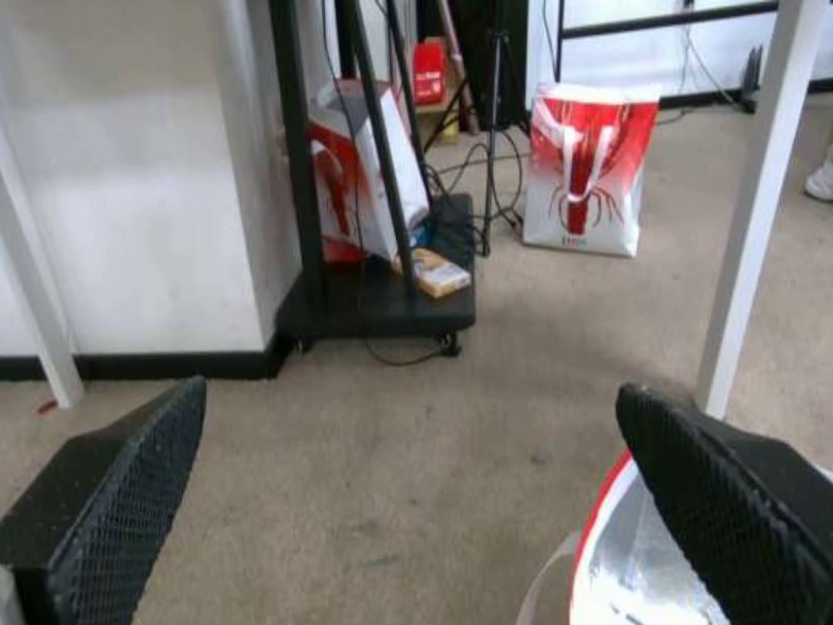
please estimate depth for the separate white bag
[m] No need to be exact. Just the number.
1.2
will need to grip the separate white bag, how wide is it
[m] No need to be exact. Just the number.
0.3
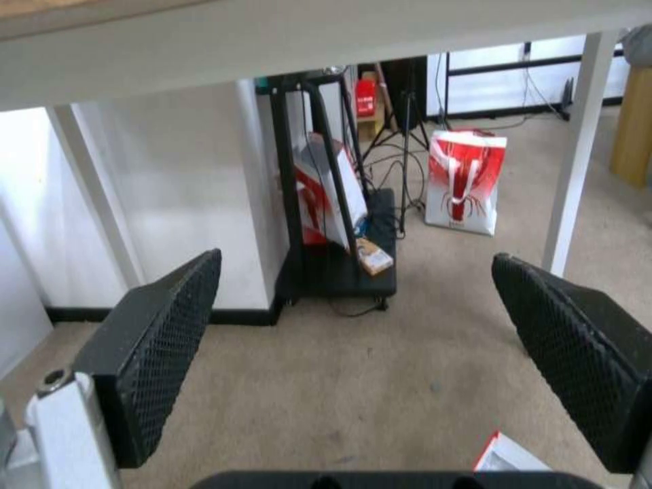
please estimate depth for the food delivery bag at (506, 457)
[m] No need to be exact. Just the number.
0.4
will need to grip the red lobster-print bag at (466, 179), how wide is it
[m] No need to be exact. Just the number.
0.3
